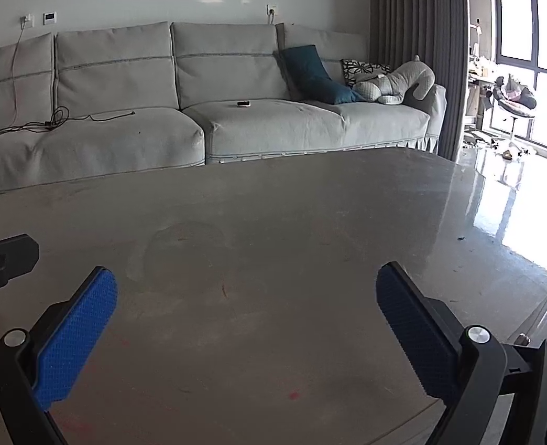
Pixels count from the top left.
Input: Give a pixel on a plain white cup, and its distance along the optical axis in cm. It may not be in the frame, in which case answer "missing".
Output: missing
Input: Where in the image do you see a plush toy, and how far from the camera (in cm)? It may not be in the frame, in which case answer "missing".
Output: (396, 82), 183cm
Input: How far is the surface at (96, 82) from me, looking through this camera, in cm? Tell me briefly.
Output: Close to 139cm.
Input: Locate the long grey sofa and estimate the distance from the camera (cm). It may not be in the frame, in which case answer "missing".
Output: (168, 118), 127cm
